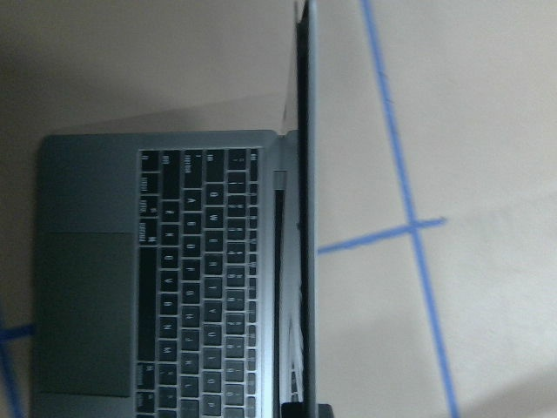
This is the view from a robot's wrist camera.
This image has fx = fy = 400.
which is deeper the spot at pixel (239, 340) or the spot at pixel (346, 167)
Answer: The spot at pixel (346, 167)
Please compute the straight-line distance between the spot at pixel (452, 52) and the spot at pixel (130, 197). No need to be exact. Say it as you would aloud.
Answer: Thirty-six centimetres
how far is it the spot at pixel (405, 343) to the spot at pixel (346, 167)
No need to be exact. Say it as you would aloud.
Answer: Nineteen centimetres
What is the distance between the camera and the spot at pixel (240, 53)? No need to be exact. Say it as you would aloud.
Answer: Thirty-nine centimetres
